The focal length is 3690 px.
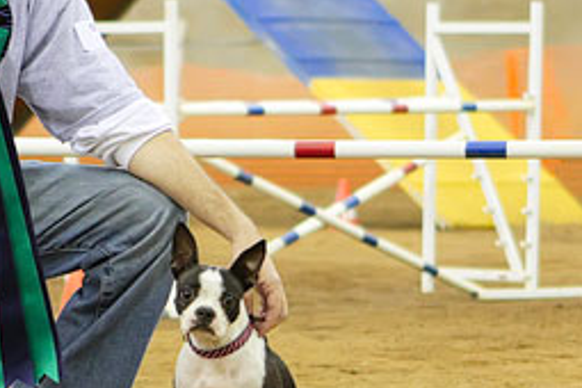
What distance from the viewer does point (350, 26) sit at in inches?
774

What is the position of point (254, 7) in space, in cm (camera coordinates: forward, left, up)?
(1840, 18, 93)

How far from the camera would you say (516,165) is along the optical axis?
21790 millimetres

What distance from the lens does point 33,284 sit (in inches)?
288

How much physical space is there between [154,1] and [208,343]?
25217 millimetres

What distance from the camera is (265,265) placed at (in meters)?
7.27

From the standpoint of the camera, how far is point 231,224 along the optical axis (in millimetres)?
7340

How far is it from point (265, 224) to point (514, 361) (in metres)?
11.6

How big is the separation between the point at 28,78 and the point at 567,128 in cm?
2215

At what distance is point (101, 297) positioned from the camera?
298 inches

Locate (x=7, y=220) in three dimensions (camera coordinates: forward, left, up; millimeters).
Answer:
(7337, 564, -53)

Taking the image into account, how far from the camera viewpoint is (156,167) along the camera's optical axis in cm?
756

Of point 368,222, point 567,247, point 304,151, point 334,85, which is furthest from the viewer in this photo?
point 368,222

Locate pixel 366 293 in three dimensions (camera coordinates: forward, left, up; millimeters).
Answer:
(17180, -349, -461)

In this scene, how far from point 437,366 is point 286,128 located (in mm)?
17526

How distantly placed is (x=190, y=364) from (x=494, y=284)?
11.3 metres

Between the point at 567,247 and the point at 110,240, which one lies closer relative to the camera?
the point at 110,240

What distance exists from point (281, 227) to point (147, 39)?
27.5 ft

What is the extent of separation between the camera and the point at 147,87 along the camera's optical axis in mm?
30294

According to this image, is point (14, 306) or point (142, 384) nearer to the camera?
point (14, 306)

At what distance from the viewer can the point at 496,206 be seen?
676 inches

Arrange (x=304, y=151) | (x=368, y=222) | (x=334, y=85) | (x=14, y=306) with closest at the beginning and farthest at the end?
(x=14, y=306) < (x=304, y=151) < (x=334, y=85) < (x=368, y=222)
